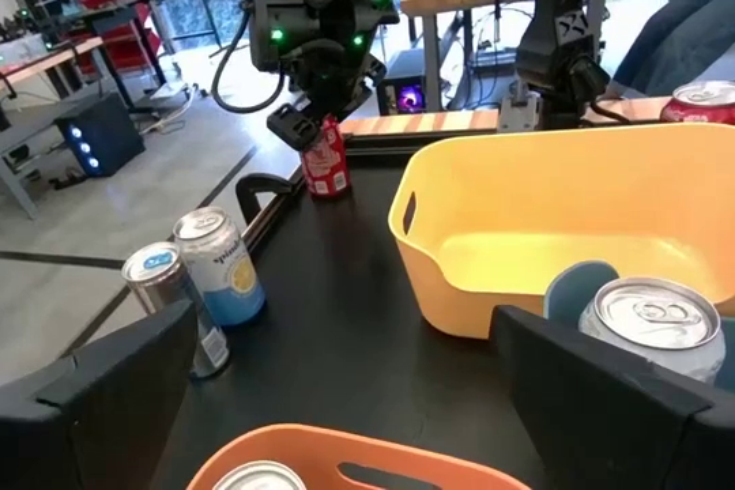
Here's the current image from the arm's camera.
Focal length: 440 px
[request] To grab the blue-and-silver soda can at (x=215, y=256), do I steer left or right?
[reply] left
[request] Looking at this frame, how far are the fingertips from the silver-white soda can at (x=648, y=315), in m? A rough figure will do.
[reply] 0.22 m
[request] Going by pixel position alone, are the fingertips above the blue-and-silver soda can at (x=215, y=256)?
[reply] no
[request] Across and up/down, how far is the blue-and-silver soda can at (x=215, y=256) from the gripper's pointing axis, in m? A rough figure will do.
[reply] left: 0.10 m / down: 0.10 m
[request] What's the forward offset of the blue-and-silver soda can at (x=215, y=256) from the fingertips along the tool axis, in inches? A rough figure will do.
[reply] 12 in
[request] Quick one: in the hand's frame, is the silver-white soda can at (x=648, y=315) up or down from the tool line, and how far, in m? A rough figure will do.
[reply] down: 0.06 m
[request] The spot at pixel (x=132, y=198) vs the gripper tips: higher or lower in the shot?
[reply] higher
